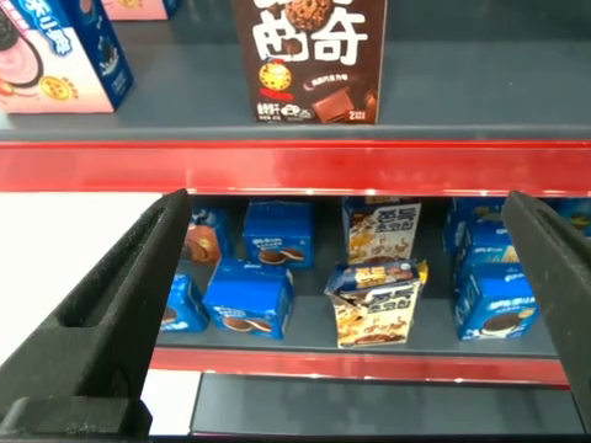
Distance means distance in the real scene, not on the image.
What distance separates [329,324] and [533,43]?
1.379ft

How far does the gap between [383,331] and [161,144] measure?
0.400 metres

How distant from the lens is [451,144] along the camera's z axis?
225mm

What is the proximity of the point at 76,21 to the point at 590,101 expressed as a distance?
0.344 metres

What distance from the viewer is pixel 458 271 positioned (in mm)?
574

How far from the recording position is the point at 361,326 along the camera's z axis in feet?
1.720

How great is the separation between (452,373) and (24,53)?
0.585 metres

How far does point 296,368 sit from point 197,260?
0.231 meters

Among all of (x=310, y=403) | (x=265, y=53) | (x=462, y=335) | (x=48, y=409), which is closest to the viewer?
(x=48, y=409)

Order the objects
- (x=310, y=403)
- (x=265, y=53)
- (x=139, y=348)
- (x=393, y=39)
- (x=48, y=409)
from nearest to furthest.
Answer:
(x=48, y=409) < (x=139, y=348) < (x=265, y=53) < (x=393, y=39) < (x=310, y=403)

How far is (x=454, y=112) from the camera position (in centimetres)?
27.4

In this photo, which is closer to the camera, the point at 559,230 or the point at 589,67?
the point at 559,230

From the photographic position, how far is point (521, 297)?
0.477 metres

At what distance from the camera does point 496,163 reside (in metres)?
0.224

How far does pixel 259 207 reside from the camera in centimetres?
63.1

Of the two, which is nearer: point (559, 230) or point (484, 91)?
point (559, 230)

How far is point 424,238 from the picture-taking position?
2.151ft

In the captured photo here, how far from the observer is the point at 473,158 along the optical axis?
22.5 centimetres

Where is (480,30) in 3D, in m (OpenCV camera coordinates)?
(0.162, -0.168, 0.345)

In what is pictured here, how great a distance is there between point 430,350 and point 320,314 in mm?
163

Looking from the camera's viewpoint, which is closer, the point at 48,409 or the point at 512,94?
the point at 48,409

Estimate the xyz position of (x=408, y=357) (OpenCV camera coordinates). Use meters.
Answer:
(0.158, 0.191, 0.555)

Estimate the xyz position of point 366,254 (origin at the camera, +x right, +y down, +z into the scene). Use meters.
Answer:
(0.109, 0.050, 0.617)
